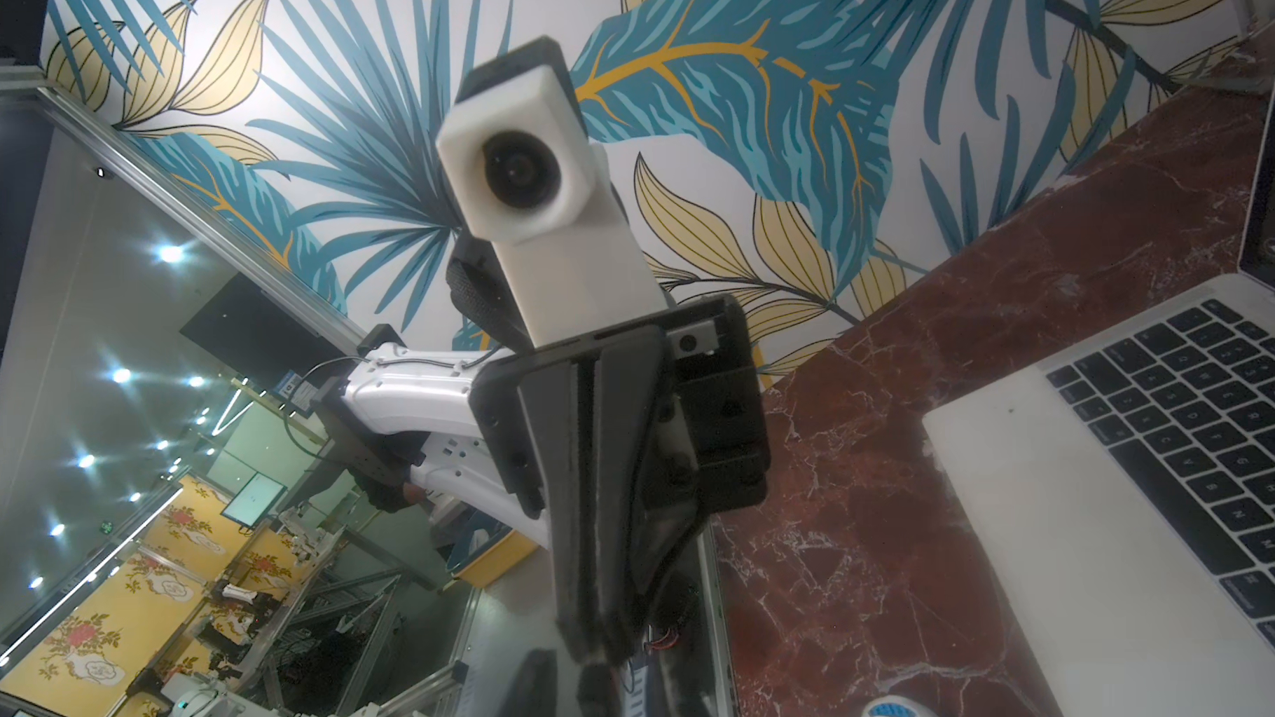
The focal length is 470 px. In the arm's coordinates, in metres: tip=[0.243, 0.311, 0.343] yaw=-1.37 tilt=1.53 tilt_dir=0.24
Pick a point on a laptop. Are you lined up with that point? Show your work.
Laptop: at (1110, 460)
Going straight down, the gripper lands at: (600, 673)
Offset right in the image: about 0.188 m
Offset up in the image: about 0.213 m
Image right, in the arm's axes = (cos(yaw), sin(yaw)) = (cos(-1.37), sin(-1.37)) = (0.199, -0.980)
Image up, in the arm's axes = (-sin(yaw), cos(yaw)) = (0.980, 0.199)
Move = offset right * image right + offset up * image up = 0.188 * (0.199, -0.980) + 0.213 * (0.980, 0.199) = (0.246, -0.142) m
Target = tip + move = (0.243, 0.311) + (0.246, -0.142) = (0.489, 0.169) m
Distance to move = sqrt(0.246^2 + (-0.142)^2) = 0.284 m
Lined up (within 0.02 m)? 0.284 >= 0.02, so no
